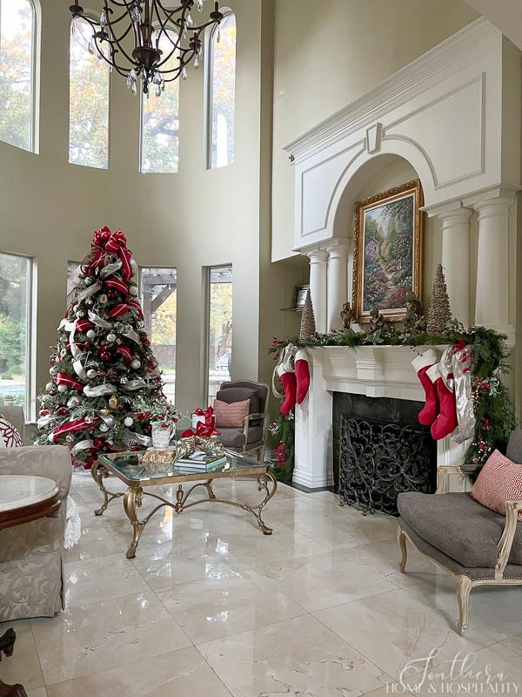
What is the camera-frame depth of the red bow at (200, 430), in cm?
422.7
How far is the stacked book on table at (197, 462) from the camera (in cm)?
381.4
